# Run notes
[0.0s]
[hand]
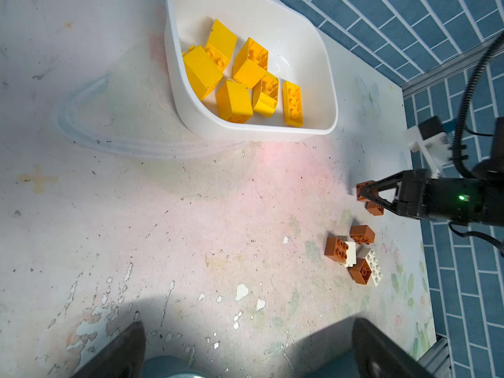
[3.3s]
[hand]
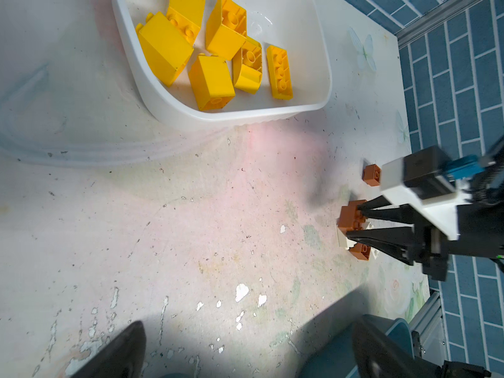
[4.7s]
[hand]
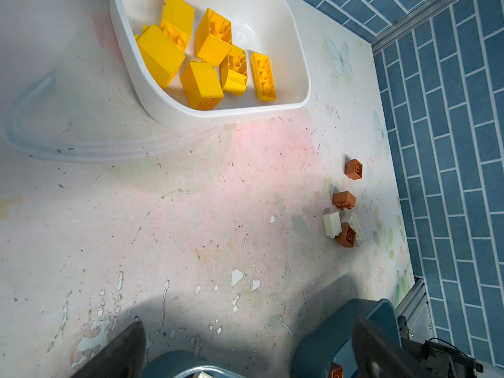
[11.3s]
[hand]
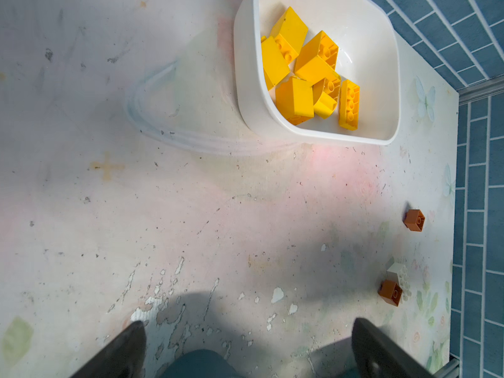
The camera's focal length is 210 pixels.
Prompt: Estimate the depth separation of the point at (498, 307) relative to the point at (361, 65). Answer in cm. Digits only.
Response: 19.9

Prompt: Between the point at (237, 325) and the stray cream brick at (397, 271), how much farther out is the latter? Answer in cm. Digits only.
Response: 15.9

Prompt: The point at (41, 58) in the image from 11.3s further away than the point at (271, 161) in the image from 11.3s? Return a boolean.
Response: False

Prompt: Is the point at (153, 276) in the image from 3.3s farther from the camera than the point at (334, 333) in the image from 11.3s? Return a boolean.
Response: False

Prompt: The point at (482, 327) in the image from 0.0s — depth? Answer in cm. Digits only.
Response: 55.2

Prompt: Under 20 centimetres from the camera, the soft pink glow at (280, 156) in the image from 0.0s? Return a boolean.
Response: False

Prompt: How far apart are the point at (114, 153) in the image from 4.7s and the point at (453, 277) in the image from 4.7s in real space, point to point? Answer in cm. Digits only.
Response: 90.7

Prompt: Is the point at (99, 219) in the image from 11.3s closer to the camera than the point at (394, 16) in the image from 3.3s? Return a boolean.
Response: True

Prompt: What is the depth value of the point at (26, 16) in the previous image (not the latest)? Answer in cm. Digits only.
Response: 19.5

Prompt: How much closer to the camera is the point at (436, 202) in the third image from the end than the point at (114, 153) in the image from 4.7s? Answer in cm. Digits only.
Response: 2.9

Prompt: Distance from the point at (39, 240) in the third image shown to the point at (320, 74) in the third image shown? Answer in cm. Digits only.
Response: 52.6

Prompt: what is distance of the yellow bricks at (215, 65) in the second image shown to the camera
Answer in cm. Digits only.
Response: 23.1

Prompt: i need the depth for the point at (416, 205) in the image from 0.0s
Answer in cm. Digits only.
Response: 29.8

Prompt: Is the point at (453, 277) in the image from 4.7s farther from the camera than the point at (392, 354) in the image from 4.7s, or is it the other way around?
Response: point at (453, 277) in the image from 4.7s

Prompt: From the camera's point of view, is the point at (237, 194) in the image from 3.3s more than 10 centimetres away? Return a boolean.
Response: True

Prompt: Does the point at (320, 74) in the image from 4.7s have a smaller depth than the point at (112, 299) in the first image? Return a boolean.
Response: False

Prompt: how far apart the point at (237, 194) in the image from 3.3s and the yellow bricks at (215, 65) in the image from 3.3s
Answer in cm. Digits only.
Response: 13.4

